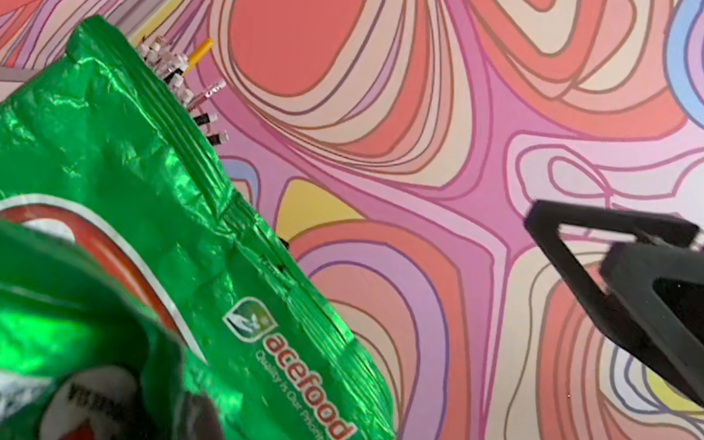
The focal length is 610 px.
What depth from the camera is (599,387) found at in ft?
2.682

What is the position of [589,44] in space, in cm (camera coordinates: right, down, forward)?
(24.9, -18.7, 75.0)

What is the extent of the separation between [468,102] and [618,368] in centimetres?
30.6

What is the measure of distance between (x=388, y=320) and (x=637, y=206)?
0.287m

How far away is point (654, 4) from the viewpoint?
744 millimetres

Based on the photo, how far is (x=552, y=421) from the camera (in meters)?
0.825

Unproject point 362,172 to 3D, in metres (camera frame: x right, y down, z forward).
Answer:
(0.008, -0.056, 0.775)

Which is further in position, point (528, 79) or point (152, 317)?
point (528, 79)

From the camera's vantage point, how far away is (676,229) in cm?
36.3

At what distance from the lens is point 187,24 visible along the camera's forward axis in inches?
29.53

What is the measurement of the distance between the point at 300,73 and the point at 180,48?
6.30 inches

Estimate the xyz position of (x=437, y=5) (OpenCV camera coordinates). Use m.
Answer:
(0.098, -0.236, 0.743)

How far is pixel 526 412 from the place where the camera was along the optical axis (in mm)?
824

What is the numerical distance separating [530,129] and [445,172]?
0.100 m

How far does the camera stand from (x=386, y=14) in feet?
2.443

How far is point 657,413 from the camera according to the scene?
2.697ft

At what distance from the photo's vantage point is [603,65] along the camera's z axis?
753 millimetres

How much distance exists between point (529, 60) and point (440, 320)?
297 millimetres
